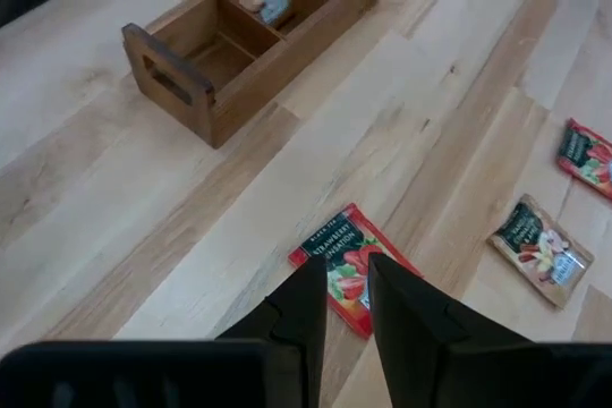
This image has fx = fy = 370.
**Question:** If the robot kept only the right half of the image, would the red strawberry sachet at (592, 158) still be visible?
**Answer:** yes

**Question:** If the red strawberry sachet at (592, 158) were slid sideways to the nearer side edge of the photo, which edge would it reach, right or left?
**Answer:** right

